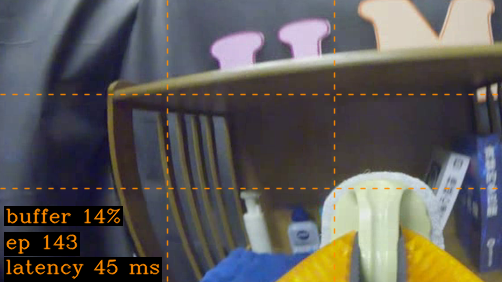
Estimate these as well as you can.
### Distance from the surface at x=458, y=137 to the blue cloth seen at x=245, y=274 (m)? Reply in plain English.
0.435 m

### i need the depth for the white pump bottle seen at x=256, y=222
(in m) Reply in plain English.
It's about 0.564 m away.

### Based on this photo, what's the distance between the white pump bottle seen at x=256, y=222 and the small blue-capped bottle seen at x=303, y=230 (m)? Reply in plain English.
Around 0.094 m, point to point.

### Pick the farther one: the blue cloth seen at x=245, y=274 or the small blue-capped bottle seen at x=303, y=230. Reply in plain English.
The small blue-capped bottle is more distant.

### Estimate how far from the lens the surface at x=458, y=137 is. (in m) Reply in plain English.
About 0.380 m from the camera.

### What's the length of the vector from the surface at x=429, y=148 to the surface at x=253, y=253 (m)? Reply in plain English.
Close to 0.429 m.

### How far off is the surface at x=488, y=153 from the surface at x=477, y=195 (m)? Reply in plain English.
~0.080 m

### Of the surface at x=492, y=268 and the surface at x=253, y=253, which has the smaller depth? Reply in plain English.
Looks like the surface at x=492, y=268.

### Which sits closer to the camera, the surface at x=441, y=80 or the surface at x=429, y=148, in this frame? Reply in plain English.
The surface at x=441, y=80 sits closer.

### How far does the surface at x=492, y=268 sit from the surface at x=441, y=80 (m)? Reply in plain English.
Approximately 0.355 m.

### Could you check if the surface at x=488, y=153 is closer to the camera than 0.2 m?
No

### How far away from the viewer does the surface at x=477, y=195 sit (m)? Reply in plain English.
About 0.318 m.

